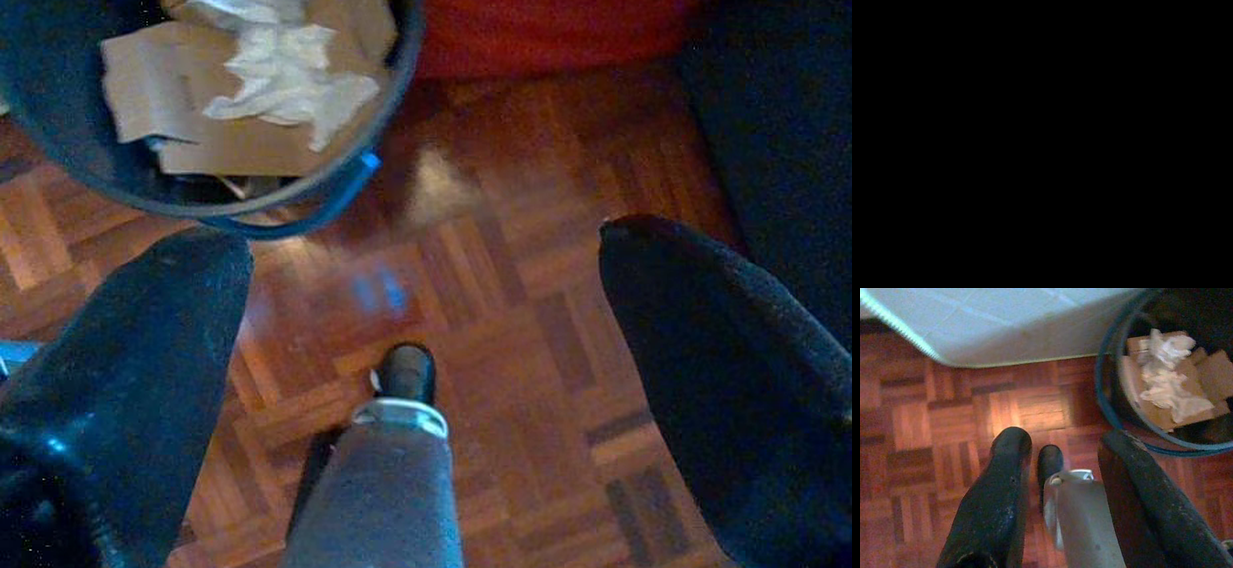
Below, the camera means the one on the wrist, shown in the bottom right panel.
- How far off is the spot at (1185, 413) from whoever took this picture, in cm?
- It's roughly 47.0 cm from the lens.
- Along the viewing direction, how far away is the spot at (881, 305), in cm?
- 37.5 cm, roughly.
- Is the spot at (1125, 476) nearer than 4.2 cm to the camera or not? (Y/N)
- N
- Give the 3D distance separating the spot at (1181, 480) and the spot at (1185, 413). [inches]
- Around 9.8 in, point to point.
